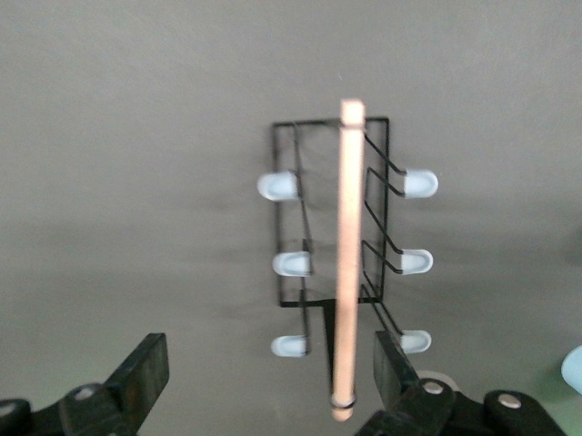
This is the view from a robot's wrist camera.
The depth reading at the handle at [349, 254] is 246 millimetres.
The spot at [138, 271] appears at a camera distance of 449 millimetres.
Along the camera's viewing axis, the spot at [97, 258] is 445 millimetres out.
